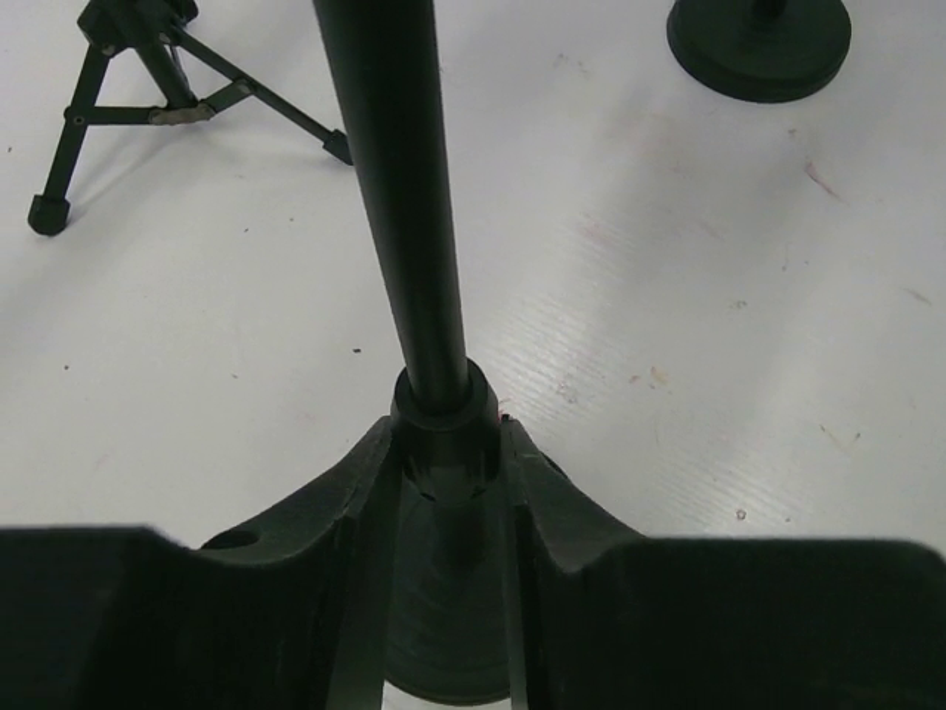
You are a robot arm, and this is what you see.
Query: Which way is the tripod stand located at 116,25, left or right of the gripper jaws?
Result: I'm going with left.
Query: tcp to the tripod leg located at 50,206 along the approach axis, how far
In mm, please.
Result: Roughly 177mm.
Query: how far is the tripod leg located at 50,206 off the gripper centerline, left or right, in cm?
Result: About 22cm left, I think.
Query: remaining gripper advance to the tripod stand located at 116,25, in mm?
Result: Roughly 212mm.
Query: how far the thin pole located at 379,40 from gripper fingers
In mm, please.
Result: I'd put it at 103mm.
